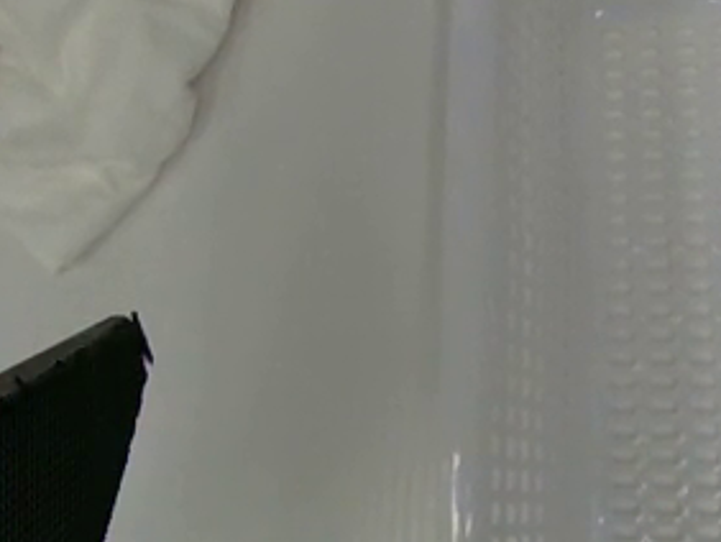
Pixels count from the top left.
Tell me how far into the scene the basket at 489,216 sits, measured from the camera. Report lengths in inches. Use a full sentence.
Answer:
The basket at 489,216 appears at a camera distance of 12.9 in.
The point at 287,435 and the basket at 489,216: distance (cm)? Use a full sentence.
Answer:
The point at 287,435 and the basket at 489,216 are 15.0 cm apart.
